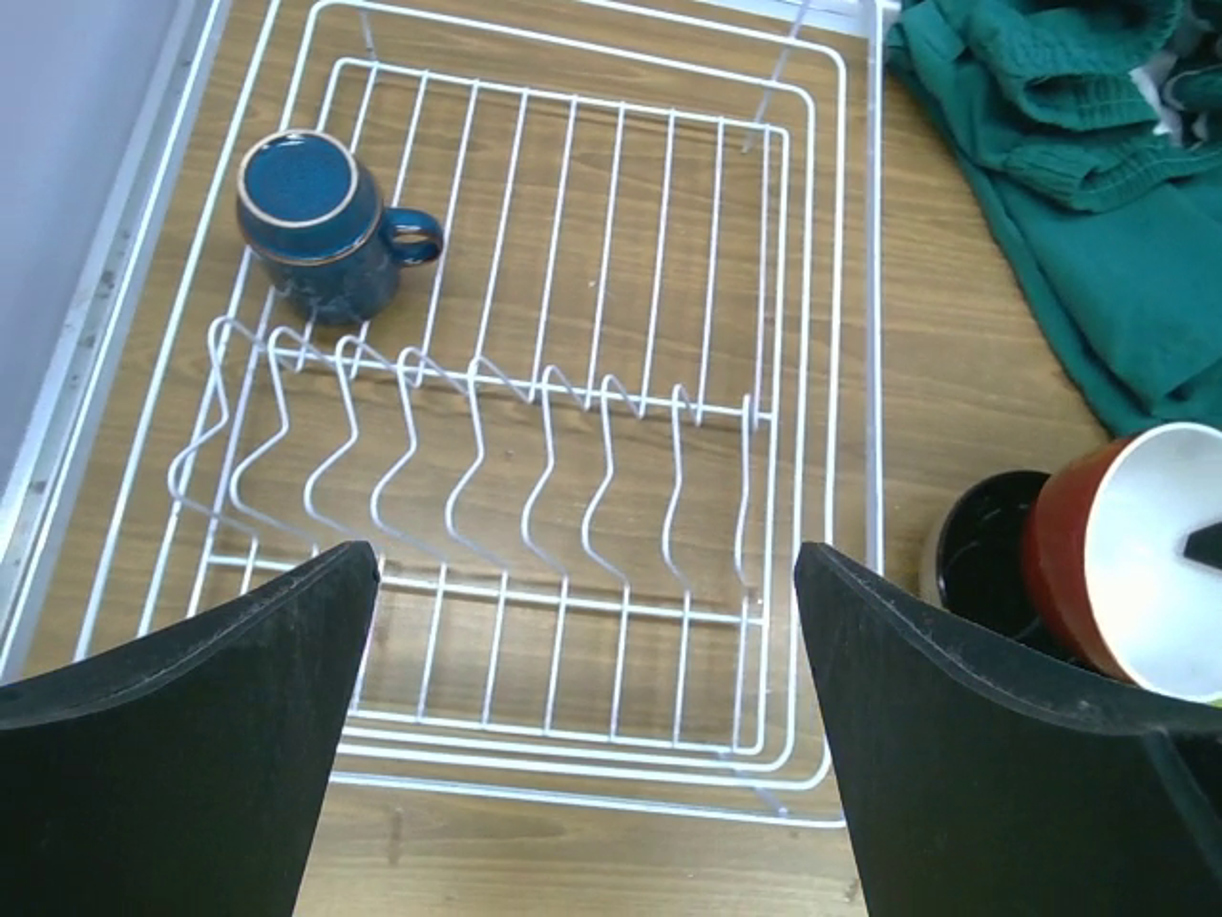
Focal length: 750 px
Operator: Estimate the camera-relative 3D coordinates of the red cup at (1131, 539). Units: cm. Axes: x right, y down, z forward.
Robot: [24.6, 3.4, 35.3]
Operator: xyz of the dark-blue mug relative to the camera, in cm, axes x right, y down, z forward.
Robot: [-12.6, -9.8, 33.2]
